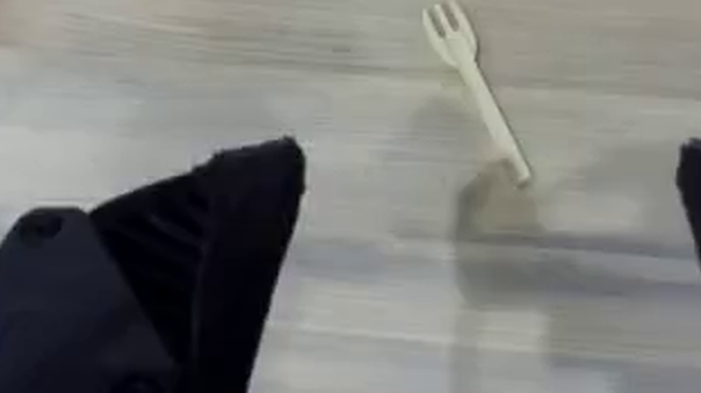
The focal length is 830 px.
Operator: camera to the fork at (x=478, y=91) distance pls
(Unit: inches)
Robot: 17.9 inches
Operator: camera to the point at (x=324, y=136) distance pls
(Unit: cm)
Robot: 47.9 centimeters
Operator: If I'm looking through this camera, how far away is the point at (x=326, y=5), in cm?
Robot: 47.8 centimeters
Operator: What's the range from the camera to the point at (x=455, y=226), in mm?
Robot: 464 millimeters
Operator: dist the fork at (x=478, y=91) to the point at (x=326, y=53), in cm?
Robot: 9.1 centimeters
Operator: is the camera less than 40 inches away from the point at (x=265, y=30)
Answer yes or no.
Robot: yes
